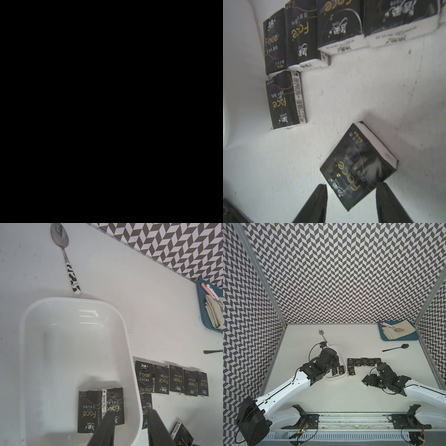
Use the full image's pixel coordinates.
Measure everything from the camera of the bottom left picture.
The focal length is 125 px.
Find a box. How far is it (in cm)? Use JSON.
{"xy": [71, 299], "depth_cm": 22.2}
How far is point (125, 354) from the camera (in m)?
0.251
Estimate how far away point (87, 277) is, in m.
0.329
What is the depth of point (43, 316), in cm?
22.4
